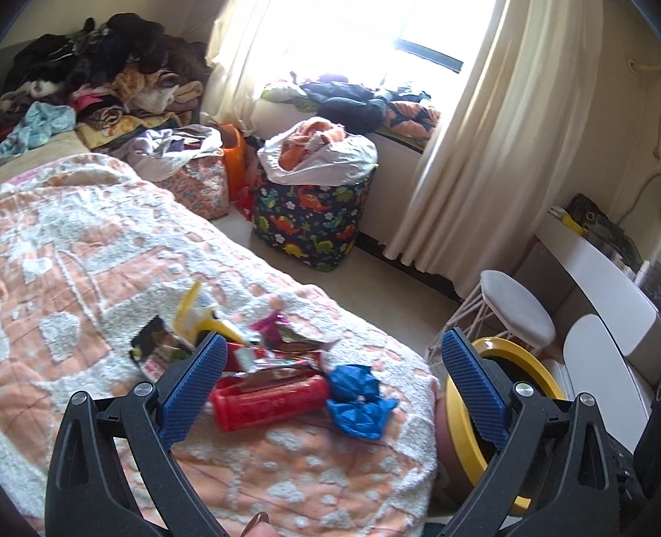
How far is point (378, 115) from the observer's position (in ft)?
3.74

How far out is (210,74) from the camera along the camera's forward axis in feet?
3.97

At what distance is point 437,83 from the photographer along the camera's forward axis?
4.947 feet

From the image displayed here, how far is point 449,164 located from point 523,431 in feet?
3.91

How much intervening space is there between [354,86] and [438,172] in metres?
0.70

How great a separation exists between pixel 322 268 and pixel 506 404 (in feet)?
3.88

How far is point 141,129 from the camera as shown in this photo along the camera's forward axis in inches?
38.71

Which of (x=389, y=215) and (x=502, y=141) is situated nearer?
(x=502, y=141)

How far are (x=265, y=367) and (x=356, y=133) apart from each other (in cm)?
127.2

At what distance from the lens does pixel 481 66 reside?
752 millimetres

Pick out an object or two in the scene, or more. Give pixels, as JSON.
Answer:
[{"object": "peach-and-white bedspread", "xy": [94, 255]}]

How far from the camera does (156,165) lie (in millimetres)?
885

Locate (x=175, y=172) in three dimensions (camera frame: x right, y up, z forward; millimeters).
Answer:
(-677, 413, 951)

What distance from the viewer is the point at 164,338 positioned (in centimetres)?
16.9

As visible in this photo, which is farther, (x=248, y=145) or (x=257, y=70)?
(x=248, y=145)

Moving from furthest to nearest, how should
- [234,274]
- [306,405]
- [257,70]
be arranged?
[257,70]
[234,274]
[306,405]

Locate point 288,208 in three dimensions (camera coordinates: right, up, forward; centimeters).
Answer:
(-17.3, 24.8, 107.0)

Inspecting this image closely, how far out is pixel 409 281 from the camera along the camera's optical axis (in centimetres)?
143.0
